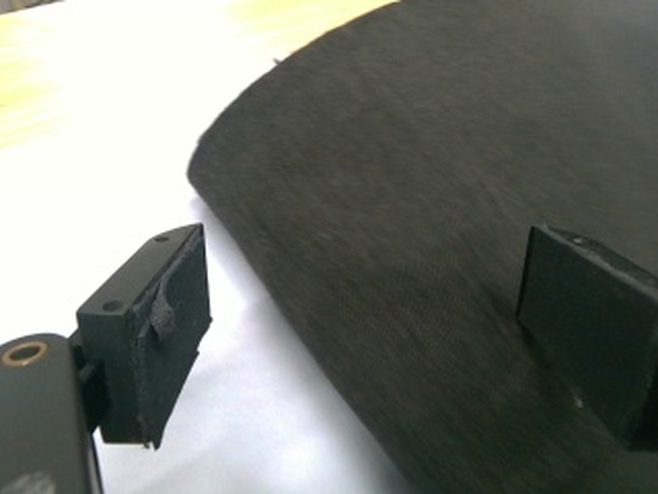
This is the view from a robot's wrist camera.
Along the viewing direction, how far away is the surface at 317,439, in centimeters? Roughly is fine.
12 cm
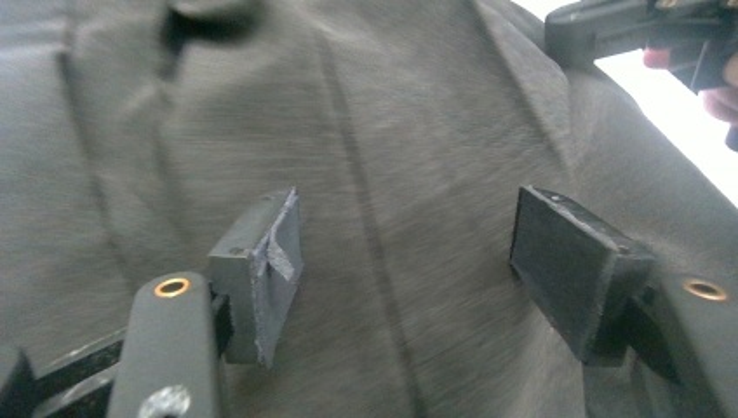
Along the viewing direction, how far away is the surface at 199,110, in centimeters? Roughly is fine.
14 cm
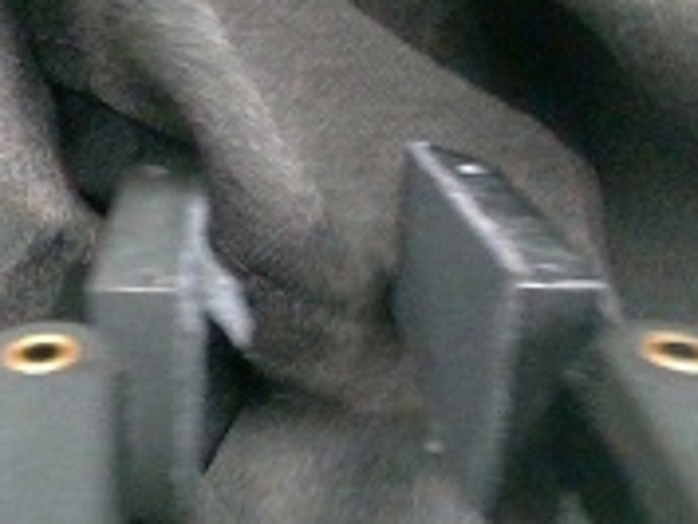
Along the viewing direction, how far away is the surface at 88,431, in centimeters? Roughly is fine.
6 cm
